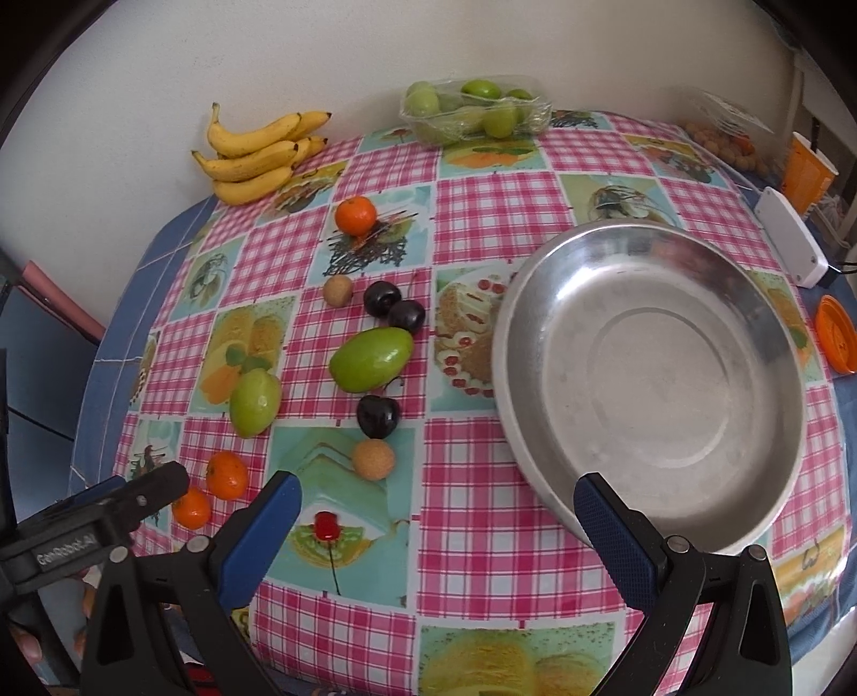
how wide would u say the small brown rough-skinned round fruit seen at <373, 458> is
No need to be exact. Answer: ~0.03 m
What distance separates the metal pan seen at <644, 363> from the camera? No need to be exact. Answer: ~0.19 m
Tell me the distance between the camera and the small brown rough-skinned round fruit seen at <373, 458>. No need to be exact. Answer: ~0.18 m
